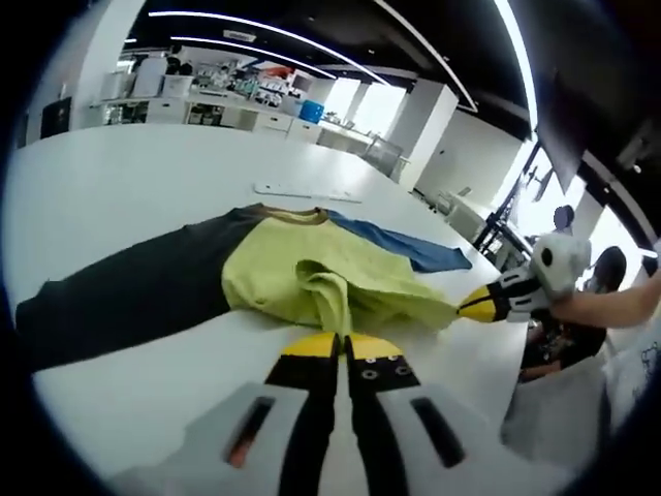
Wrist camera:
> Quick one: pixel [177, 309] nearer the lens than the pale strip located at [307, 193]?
yes
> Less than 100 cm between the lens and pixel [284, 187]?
yes
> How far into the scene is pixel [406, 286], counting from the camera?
Maybe 31.0 cm.
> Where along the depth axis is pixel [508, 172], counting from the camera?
About 352.5 cm.
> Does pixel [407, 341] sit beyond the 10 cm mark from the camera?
yes
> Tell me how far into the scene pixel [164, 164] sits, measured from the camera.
About 34.5 cm from the camera.
